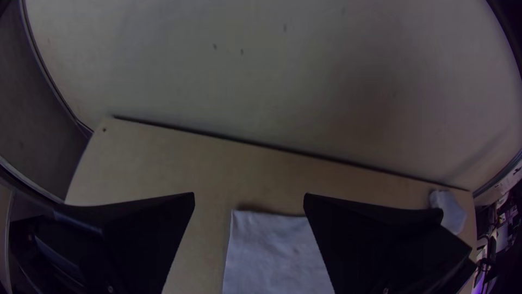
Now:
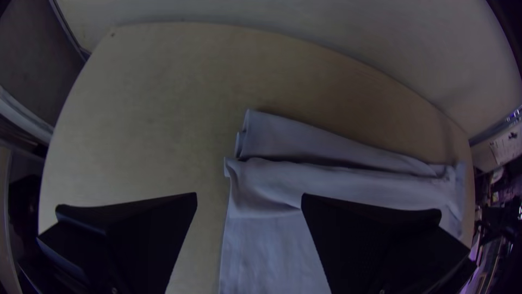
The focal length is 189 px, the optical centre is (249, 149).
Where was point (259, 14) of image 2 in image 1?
[265, 128]
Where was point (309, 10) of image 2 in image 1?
[322, 124]
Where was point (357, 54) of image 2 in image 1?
[369, 160]
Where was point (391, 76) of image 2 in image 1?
[401, 172]
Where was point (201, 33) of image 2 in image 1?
[199, 153]
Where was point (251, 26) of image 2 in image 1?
[255, 138]
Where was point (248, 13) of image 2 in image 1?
[251, 126]
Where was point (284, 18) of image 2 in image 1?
[293, 133]
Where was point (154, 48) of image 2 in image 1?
[148, 170]
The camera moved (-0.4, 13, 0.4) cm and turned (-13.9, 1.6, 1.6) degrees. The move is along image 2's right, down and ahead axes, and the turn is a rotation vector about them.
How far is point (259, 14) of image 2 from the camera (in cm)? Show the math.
Match in image 1: (265, 128)
Lens distortion: too large to triangulate
Estimated depth ≈ 25.6 cm
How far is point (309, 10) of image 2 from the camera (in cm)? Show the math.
Match in image 1: (322, 124)
Lens distortion: too large to triangulate
Estimated depth ≈ 23.2 cm
